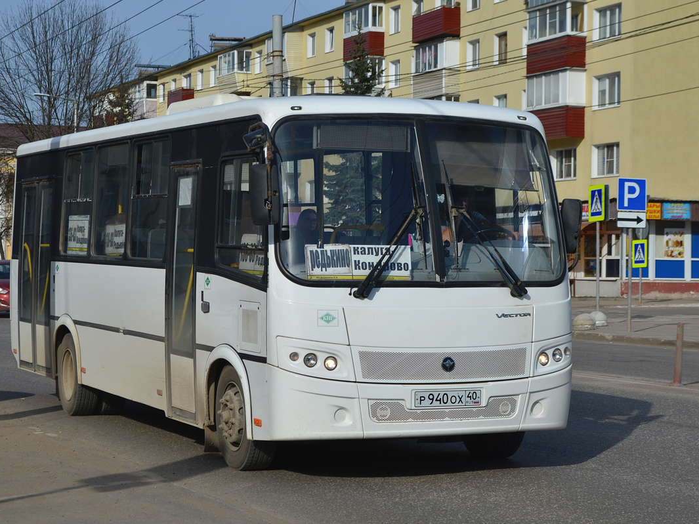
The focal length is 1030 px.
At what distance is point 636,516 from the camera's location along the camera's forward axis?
20.2 feet

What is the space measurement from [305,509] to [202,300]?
2231 mm

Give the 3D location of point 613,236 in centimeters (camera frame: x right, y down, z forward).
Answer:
(1104, -107, 4295)

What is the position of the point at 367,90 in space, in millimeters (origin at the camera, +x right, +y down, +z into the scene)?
(755, -7295, 43659)

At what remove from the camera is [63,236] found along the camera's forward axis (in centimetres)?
1082

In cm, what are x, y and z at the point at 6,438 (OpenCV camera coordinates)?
(-297, 153, 887)

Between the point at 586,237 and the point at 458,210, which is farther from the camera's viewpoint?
the point at 586,237

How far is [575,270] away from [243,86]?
3197 cm

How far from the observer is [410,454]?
828 centimetres

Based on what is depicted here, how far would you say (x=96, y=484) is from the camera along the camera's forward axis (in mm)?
6928

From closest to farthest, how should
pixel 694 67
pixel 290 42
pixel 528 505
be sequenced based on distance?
1. pixel 528 505
2. pixel 694 67
3. pixel 290 42

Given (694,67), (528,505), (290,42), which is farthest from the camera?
(290,42)

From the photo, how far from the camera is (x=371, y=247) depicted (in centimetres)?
697

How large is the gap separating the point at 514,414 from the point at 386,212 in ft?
5.42

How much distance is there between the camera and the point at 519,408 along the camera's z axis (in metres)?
7.09

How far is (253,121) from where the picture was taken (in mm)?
7388

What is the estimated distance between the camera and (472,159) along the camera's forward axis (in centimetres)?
746

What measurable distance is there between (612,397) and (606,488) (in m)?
5.14

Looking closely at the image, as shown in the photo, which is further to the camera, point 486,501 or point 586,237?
point 586,237

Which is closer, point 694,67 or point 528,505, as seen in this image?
point 528,505

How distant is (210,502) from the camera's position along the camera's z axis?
641 centimetres

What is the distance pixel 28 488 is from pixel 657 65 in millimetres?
39309

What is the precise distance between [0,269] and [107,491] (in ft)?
81.9
